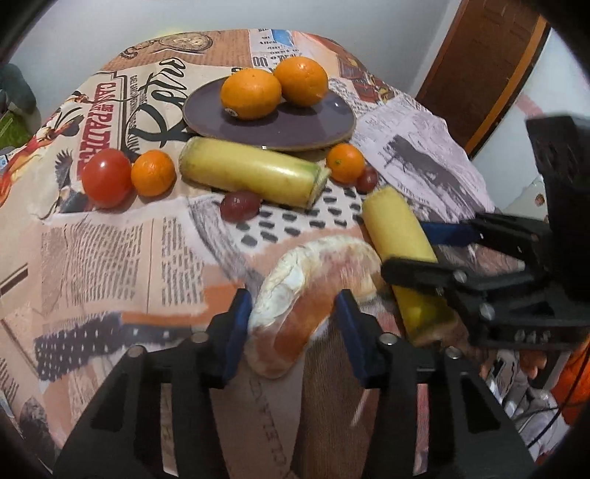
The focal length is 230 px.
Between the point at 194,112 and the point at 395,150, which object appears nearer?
the point at 194,112

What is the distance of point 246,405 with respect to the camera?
8.0cm

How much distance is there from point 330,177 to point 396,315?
0.12m

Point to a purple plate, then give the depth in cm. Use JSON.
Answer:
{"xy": [295, 125], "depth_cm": 22.5}

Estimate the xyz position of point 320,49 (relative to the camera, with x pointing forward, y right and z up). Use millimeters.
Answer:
(396, 60, 444)

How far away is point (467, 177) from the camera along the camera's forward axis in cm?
25.6

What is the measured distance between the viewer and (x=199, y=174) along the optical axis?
6.02 inches

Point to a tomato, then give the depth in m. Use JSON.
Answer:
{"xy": [107, 177], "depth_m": 0.121}

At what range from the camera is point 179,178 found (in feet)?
0.54

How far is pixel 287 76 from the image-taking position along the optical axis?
0.653 feet

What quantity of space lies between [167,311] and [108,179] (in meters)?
0.11

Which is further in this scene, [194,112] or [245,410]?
[194,112]

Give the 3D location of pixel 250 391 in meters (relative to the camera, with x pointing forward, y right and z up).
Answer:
(0.086, -0.021, -0.071)

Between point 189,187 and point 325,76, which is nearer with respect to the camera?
point 189,187

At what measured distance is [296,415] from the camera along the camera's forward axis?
0.266 feet

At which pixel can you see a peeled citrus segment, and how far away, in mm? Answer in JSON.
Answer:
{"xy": [313, 291], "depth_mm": 115}

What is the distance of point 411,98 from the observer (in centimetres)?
36.8

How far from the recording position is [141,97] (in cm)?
20.8

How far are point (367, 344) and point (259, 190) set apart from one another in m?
0.12

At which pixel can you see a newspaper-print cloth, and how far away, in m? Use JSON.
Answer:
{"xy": [111, 258], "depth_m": 0.112}

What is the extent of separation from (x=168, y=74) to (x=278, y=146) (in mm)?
260

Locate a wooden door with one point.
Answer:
(487,70)
